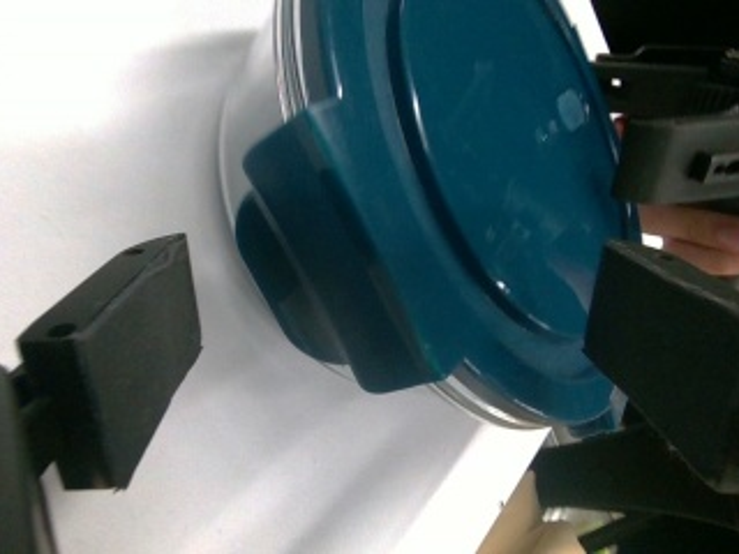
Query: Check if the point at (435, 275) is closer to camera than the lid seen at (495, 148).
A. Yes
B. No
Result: A
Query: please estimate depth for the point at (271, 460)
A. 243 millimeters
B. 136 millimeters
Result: B
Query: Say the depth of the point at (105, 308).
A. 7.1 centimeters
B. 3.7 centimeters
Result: A
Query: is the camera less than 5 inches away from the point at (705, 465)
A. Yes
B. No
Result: A
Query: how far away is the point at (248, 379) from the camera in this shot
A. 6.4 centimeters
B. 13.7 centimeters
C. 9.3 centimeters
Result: B
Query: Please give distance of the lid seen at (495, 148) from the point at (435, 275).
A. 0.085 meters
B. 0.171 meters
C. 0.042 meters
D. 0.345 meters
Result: C
